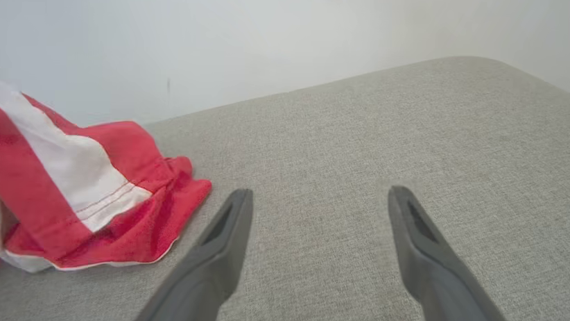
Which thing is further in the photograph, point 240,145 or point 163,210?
point 240,145

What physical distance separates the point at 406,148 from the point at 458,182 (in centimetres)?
5.8

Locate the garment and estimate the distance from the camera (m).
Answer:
(28, 183), 0.208 m

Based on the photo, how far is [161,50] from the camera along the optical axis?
583 millimetres

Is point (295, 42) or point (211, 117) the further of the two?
point (295, 42)

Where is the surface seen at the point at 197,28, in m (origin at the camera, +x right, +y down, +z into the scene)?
(-0.134, -0.205, 0.571)

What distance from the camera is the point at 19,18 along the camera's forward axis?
1.815ft

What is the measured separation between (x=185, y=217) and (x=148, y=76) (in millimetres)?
428

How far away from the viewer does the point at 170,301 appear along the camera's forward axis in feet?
0.239

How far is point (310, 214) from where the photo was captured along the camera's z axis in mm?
228

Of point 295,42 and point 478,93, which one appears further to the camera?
point 295,42

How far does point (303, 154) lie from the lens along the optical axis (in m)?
0.293

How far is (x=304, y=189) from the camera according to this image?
0.828ft

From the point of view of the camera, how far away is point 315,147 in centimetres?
30.0

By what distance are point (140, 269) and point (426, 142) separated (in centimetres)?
23.0

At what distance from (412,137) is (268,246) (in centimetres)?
15.8

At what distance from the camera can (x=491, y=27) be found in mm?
579

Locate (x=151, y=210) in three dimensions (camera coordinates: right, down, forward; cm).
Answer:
(-8.4, 3.2, 22.7)
